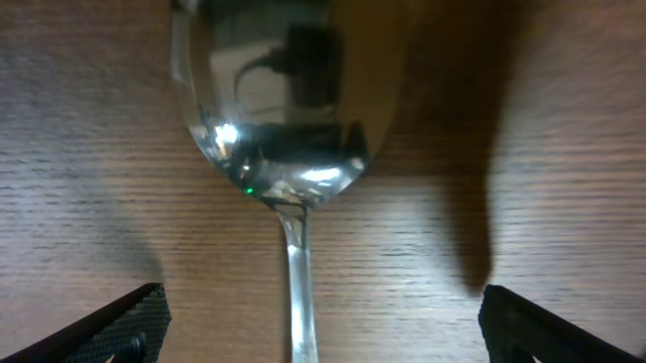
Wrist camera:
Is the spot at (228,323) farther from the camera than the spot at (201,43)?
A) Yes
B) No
A
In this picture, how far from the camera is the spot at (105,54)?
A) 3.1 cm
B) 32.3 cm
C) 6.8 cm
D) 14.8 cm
C
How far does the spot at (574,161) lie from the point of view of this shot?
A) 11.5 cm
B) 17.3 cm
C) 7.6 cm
C
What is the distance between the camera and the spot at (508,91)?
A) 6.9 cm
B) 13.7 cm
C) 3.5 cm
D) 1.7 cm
A
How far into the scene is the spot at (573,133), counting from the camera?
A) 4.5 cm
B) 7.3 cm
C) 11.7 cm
B
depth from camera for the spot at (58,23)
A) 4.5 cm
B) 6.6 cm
B
